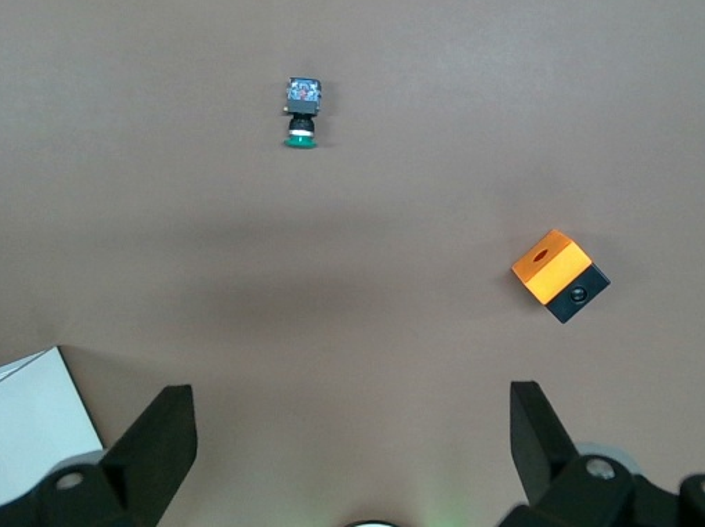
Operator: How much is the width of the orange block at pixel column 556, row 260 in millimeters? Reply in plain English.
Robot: I'd say 69 mm.
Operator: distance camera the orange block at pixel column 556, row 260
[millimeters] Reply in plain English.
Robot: The depth is 585 mm.
